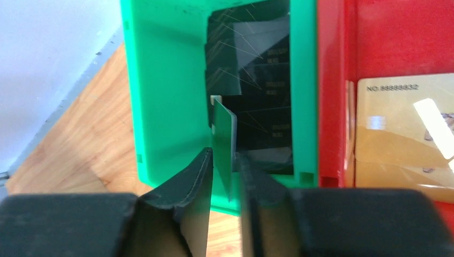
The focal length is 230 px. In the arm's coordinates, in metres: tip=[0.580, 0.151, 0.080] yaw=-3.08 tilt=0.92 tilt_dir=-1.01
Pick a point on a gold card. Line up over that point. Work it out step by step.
Gold card: at (406, 104)
Where the gripper would land: (251, 143)
Gap right in the picture ≈ 0.101 m
Gap up in the picture ≈ 0.033 m
Picture right, in the arm's axes = (cos(yaw), sin(yaw)) = (cos(-3.08), sin(-3.08)) = (-0.998, -0.062)
Picture up, in the arm's axes = (-sin(yaw), cos(yaw)) = (0.062, -0.998)
Move = gap right * picture right + gap up * picture up = 0.101 * (-0.998, -0.062) + 0.033 * (0.062, -0.998) = (-0.099, -0.039) m
New position = tip + move = (0.580, 0.151) + (-0.099, -0.039) = (0.481, 0.112) m
Length of the move = sqrt((-0.099)^2 + (-0.039)^2) = 0.106 m
Already lined up (within 0.02 m)? 0.106 >= 0.02, so no
